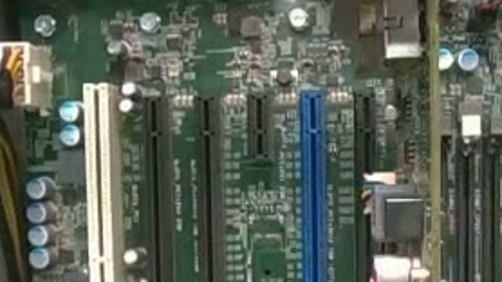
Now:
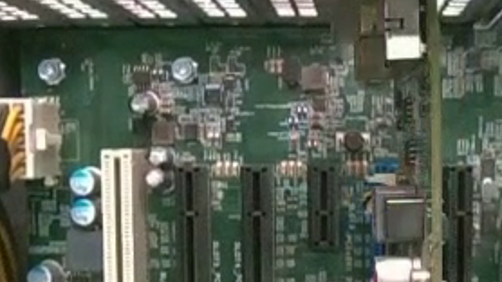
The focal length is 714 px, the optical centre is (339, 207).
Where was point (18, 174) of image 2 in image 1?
[19, 100]
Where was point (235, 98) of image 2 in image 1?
[190, 45]
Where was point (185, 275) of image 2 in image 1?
[151, 185]
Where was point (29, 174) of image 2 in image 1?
[27, 101]
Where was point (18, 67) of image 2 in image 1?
[18, 22]
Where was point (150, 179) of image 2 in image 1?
[123, 107]
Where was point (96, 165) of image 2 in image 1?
[80, 98]
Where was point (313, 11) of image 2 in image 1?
out of view
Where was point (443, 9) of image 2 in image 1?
out of view
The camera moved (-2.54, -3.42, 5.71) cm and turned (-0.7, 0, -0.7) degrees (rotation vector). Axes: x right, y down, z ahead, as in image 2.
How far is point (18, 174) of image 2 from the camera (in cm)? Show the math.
In image 1: (19, 100)
Lens distortion: small
With the camera's turn undone = (19, 100) rotated by (0.7, 0, 0.7) degrees = (20, 87)
Shift in y = 87 - 174 = -87 px
Pixels from centre = 87 - 207 = -120 px
Depth = (focal length * move down - pixels from centre * move ahead) / shift = (714 * (-3.42) - (-120) * 5.71) / (-87) = (-2441.88 - (-685.2)) / (-87) = -1756.68 / (-87) = 20.2 cm
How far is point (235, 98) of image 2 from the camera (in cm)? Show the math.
In image 1: (190, 45)
Lens distortion: small
With the camera's turn undone = (190, 45) rotated by (0.7, 0, 0.7) degrees = (192, 34)
Shift in y = 34 - 98 = -64 px
Pixels from centre = 34 - 207 = -173 px
Depth = (focal length * move down - pixels from centre * move ahead) / shift = (714 * (-3.42) - (-173) * 5.71) / (-64) = (-2441.88 - (-987.83)) / (-64) = -1454.05 / (-64) = 22.7 cm
